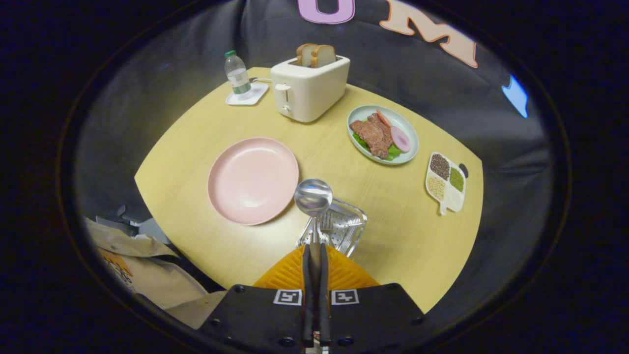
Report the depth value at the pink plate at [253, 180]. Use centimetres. 33.0 centimetres.
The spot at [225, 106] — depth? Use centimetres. 42.7 centimetres.
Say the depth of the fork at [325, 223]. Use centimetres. 29.6 centimetres.
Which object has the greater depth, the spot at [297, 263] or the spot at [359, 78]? The spot at [359, 78].
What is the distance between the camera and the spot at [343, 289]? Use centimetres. 7.4 centimetres.
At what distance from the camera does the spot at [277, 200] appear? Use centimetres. 31.1 centimetres.
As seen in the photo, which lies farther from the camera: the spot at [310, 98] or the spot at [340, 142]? The spot at [340, 142].
